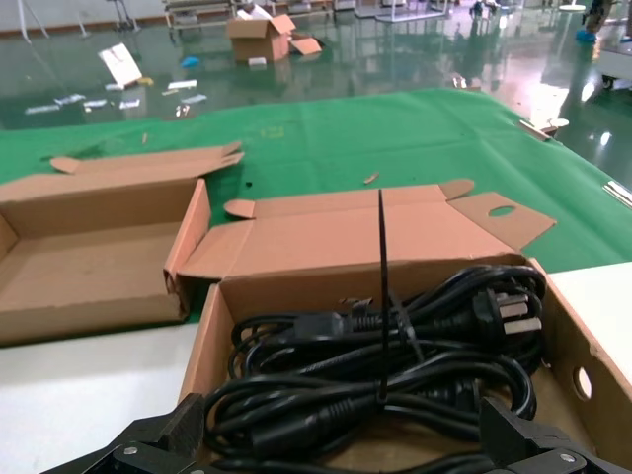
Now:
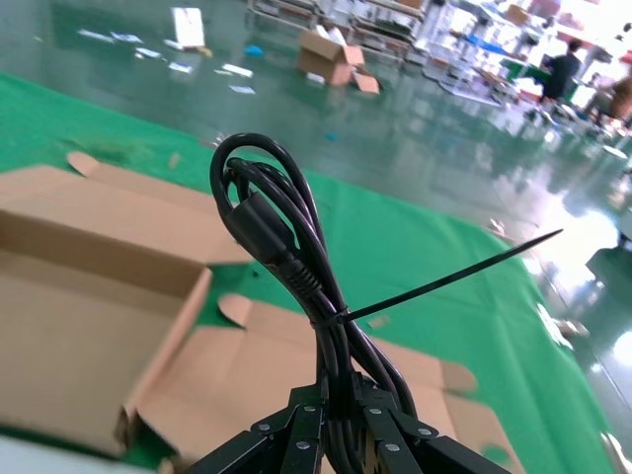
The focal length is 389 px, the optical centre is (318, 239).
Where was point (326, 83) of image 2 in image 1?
[268, 61]
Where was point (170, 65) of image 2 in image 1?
[119, 106]
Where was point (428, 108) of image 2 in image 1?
[376, 47]
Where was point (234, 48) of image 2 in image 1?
[172, 69]
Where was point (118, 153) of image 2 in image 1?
[93, 148]
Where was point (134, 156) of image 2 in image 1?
[108, 146]
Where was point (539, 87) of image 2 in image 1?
out of view
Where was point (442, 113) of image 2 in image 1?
[391, 45]
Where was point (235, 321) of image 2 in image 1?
[243, 216]
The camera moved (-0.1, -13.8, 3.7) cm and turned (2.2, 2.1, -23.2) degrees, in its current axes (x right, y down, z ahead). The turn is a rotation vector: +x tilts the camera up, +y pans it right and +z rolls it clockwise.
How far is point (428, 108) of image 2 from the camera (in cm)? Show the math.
Match in image 1: (376, 47)
Lens distortion: small
Without the rotation = (376, 47) rotated by (-2.2, -2.1, 23.2) degrees = (427, 101)
Shift in y = 101 - 108 = -7 px, too small to triangulate
Estimated depth ≈ 479.8 cm
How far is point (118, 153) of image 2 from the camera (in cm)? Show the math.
Match in image 1: (93, 148)
Lens distortion: small
Without the rotation = (93, 148) rotated by (-2.2, -2.1, 23.2) degrees = (129, 77)
Shift in y = 77 - 153 = -76 px
Pixels from centre = 77 - 239 = -162 px
Depth = (focal length · move down - pixels from centre · move ahead) / shift = (389 · (-13.8) - (-162) · 3.7) / (-76) = (-5368.2 - (-599.4)) / (-76) = -4768.8 / (-76) = 62.7 cm
